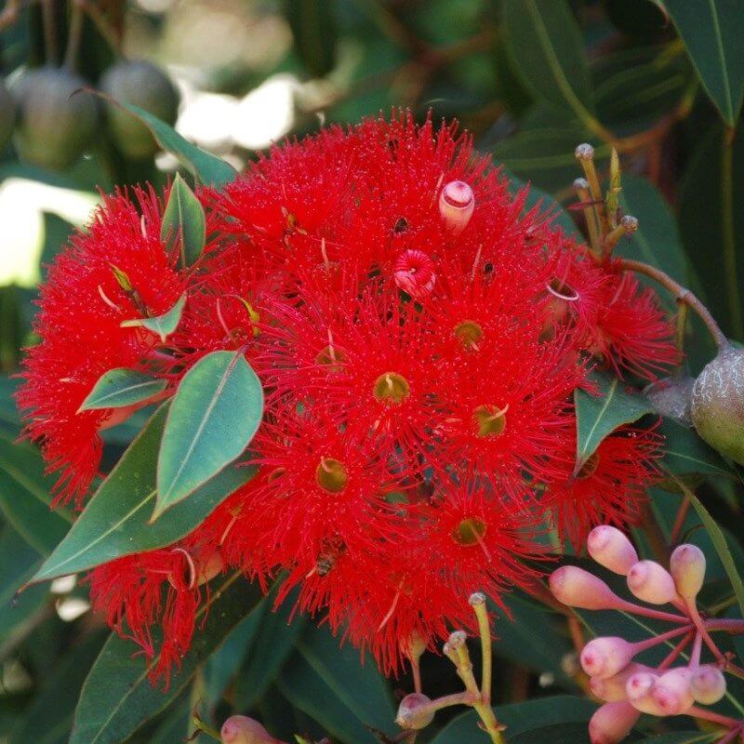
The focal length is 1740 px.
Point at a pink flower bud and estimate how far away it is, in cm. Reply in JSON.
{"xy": [582, 590], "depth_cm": 38.2}
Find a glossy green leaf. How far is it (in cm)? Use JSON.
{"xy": [134, 507], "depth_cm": 38.0}
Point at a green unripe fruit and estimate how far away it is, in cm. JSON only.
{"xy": [53, 117], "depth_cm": 55.7}
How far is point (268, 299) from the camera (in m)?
0.391
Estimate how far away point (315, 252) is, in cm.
40.1
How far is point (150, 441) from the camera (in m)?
0.385
